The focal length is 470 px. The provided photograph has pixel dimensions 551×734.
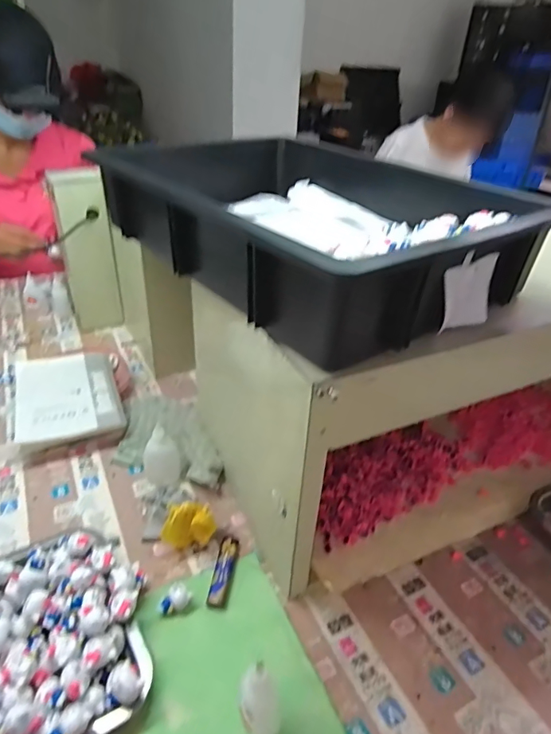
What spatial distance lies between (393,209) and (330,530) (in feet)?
1.771

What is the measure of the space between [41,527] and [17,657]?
0.547 ft

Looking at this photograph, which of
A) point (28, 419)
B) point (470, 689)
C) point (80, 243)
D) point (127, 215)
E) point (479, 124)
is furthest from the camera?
point (479, 124)

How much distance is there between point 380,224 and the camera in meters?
0.575

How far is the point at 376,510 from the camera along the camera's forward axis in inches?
22.62

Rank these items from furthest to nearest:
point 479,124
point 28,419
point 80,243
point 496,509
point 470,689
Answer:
point 479,124
point 80,243
point 28,419
point 496,509
point 470,689

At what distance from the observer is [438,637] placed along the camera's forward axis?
1.548 ft

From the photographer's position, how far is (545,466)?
665mm

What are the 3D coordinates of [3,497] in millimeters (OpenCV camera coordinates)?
(-346, 166, 601)

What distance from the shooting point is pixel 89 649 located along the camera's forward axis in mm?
411

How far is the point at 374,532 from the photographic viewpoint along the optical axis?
0.558 m

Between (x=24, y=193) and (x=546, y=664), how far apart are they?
1404mm

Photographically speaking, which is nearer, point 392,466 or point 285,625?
point 285,625

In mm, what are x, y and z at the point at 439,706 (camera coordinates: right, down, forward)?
(146, 302, 420)

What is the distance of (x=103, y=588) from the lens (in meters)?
0.478

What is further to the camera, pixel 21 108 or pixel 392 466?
pixel 21 108

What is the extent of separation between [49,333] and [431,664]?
2.813 feet

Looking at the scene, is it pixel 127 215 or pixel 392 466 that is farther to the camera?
pixel 392 466

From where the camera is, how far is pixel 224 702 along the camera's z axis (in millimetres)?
417

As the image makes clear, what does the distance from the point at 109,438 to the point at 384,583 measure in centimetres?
42.6

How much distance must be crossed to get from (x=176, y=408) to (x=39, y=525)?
24.7cm

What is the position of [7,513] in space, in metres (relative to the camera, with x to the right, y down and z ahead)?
(-0.332, 0.181, 0.585)

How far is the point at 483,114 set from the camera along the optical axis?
1.477 meters
